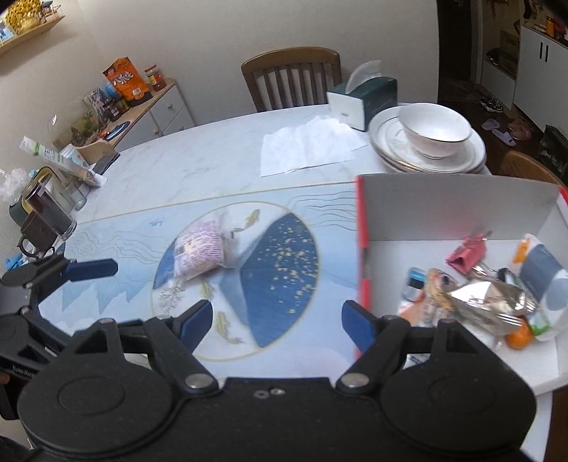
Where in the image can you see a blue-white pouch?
(543, 267)

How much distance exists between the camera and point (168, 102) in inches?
41.81

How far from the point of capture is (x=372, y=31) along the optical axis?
2.698 feet

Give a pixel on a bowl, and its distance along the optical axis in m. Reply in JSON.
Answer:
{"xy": [435, 131], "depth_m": 0.337}

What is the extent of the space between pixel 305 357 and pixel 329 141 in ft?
1.239

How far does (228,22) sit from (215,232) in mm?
1088

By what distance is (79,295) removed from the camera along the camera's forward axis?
15.65 inches

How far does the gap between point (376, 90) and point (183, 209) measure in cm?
43.5

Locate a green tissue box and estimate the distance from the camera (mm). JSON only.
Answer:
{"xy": [365, 95], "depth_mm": 418}

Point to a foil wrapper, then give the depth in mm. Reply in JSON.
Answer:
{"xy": [486, 298], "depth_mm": 187}

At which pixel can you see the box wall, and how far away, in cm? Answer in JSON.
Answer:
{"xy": [364, 245], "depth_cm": 20.1}

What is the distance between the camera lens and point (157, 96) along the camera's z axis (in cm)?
99.1

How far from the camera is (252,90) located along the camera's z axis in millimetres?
1114

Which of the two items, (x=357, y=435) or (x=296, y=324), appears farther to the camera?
(x=296, y=324)

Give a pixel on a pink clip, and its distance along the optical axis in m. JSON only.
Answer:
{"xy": [466, 250], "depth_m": 0.249}

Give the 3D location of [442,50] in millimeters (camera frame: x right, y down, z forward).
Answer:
(1713, -2007, 1796)

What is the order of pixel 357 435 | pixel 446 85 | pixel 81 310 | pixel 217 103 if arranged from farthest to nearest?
pixel 446 85, pixel 217 103, pixel 81 310, pixel 357 435

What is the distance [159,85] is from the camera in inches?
41.03

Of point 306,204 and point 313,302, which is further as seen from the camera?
point 306,204

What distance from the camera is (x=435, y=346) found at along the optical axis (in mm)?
65

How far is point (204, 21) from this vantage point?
2.752ft

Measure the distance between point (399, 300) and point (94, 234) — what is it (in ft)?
1.987

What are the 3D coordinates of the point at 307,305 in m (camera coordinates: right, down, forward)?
(0.034, 0.072, 0.297)
